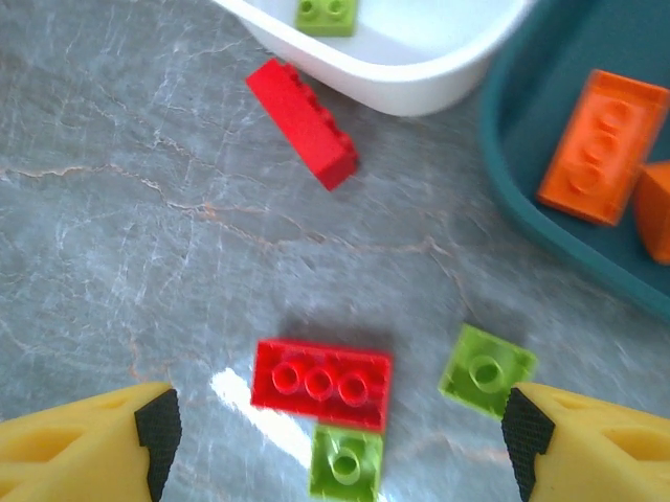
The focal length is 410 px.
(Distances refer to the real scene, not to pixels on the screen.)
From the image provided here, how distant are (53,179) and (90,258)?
0.060 metres

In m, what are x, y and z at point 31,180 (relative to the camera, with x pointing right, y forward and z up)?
(-0.198, 0.261, 0.043)

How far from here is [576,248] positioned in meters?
0.131

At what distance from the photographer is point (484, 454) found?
0.626 ft

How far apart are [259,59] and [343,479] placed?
22.6cm

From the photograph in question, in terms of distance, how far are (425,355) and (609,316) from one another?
0.282 ft

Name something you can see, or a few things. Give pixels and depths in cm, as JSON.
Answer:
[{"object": "upside-down red lego", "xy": [321, 384], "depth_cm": 19.0}]

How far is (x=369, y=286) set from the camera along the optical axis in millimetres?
210

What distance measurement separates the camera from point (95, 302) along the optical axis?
24.2 cm

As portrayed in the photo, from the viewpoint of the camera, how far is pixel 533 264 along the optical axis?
0.195 m

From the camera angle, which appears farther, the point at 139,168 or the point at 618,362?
the point at 139,168

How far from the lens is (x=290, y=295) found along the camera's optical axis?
0.218 meters

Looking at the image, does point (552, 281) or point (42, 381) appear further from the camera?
point (42, 381)

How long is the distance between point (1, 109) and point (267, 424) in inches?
10.69

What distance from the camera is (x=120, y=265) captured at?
0.241 m

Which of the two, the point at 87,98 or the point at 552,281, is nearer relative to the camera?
the point at 552,281

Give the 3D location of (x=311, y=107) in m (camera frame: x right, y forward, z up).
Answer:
(-0.013, 0.194, 0.067)

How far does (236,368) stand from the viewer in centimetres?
22.0
